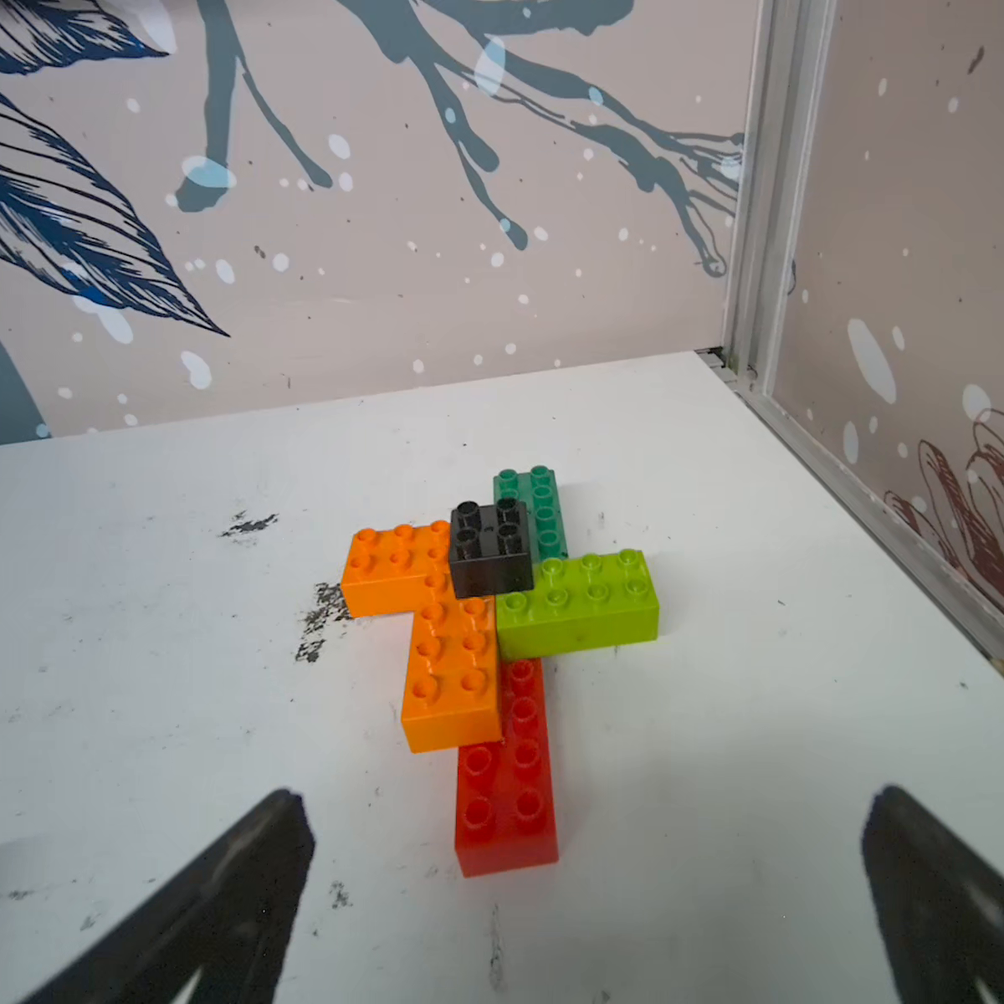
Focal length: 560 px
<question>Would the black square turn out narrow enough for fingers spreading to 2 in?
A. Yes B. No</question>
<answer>A</answer>
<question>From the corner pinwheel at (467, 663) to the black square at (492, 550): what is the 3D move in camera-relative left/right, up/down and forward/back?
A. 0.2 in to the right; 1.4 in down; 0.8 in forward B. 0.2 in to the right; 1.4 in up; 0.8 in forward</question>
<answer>B</answer>
